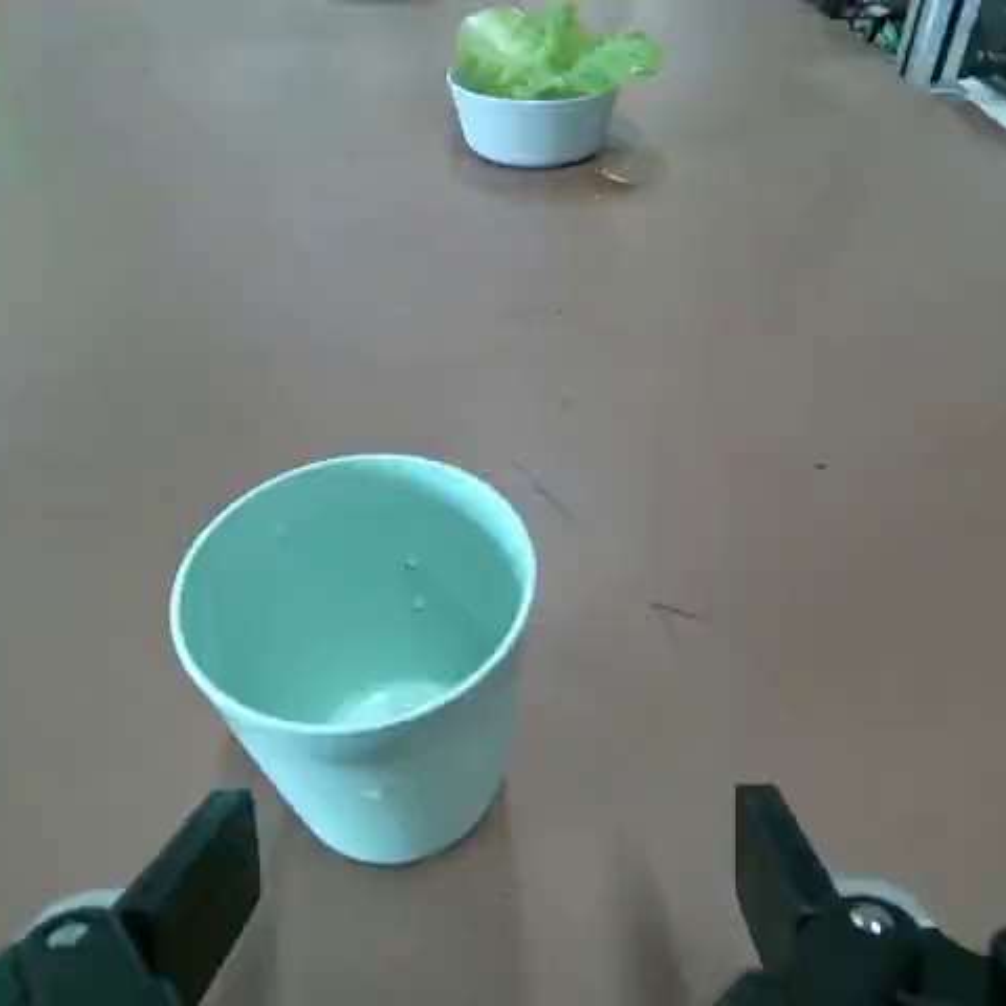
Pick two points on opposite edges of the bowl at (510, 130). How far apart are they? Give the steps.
Real span ≈ 10.2 cm
Opposite edges: (457, 116), (607, 133)
Span in the image = √((607 - 457)² + (133 - 116)²) = 151 px
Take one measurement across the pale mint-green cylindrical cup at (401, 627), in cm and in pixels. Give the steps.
Real span ≈ 7.2 cm
Opposite edges: (245, 749), (525, 532)
Span in the image = √((525 - 245)² + (749 - 532)²) = 354 px
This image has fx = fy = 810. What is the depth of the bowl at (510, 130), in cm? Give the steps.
Distance = focal length × real span / span in the image = 810 × 10.2 / 151 = 54.7 cm
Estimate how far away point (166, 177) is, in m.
0.538
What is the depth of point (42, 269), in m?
0.441
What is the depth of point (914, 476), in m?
0.322
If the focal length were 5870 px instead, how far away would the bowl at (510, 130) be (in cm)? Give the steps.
Distance = focal length × real span / span in the image = 5870 × 10.2 / 151 = 396.5 cm
